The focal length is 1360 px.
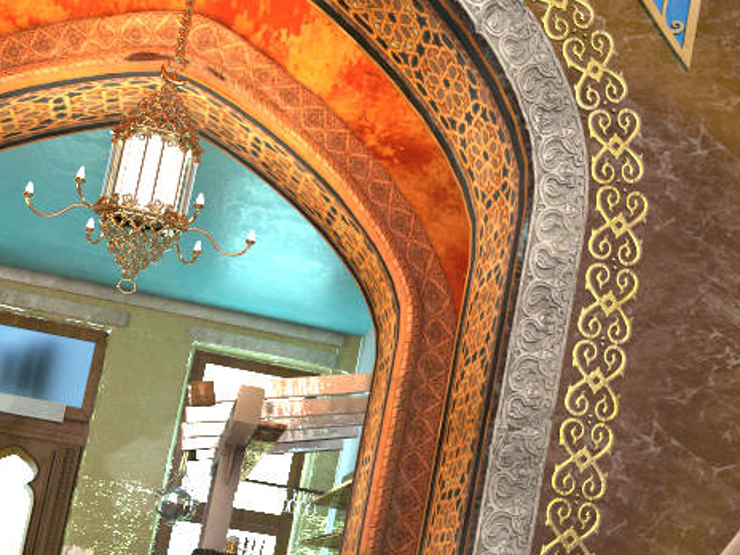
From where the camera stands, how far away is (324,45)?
9088 mm

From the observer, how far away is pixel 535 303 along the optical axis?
5.66 metres

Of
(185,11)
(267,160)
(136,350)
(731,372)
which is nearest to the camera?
(731,372)

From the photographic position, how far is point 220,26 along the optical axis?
8.99m

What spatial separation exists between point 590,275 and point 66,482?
452 inches

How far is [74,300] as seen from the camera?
1648cm

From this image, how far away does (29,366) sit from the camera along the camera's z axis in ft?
53.9

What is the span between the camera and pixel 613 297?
582cm

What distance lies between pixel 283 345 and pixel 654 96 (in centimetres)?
1096

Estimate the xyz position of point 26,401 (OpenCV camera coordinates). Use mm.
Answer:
(-3893, 1457, 16210)

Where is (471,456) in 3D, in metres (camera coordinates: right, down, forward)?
(0.45, 0.77, 5.82)

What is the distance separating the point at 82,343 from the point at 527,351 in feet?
38.2

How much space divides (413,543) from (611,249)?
3416 mm

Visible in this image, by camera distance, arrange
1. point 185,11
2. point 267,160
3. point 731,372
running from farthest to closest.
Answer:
point 267,160 → point 185,11 → point 731,372

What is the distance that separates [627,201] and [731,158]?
1.79 feet

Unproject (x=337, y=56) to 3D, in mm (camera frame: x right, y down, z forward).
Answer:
(-213, -1406, 9109)

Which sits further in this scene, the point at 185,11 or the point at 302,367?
the point at 302,367

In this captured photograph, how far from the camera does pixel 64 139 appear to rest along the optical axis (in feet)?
36.9

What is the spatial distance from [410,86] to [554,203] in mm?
1439

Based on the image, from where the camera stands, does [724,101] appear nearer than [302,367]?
Yes

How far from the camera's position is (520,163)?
5995 millimetres

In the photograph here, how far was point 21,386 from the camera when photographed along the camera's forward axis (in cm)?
1635

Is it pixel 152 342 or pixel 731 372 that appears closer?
pixel 731 372
